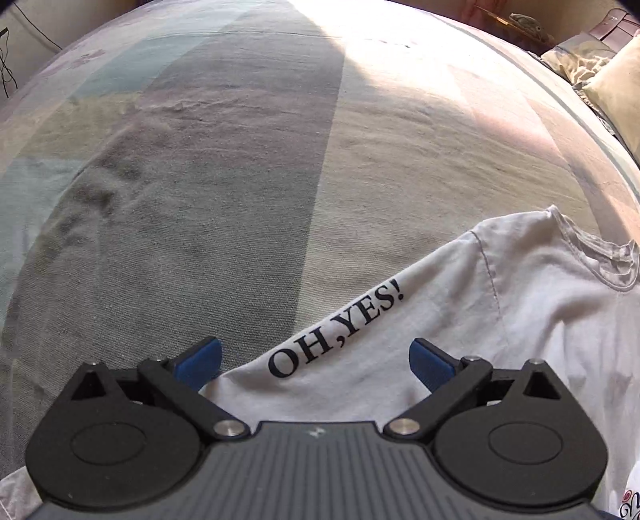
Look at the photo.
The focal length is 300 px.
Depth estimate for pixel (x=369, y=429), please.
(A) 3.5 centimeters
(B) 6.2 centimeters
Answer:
(B) 6.2 centimeters
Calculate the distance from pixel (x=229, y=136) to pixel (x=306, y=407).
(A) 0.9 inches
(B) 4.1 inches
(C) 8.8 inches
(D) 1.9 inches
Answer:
(C) 8.8 inches
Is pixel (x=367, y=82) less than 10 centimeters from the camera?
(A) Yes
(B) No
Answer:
(B) No
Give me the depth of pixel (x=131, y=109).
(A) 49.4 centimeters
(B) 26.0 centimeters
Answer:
(B) 26.0 centimeters
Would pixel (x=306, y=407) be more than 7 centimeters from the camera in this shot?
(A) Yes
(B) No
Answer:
(A) Yes
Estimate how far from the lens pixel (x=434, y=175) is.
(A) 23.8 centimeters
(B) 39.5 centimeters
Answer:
(A) 23.8 centimeters
